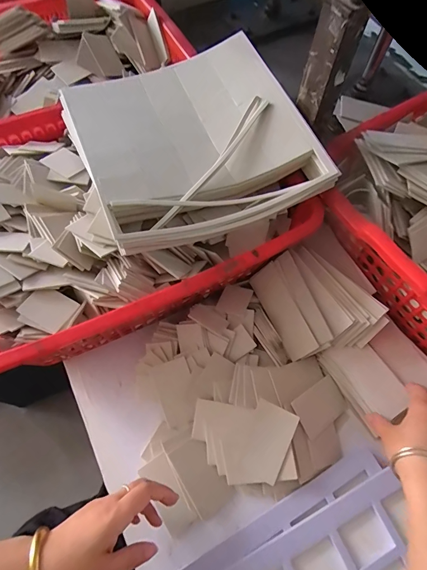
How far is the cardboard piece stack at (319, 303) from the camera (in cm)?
49.0
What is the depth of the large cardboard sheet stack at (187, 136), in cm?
44.7
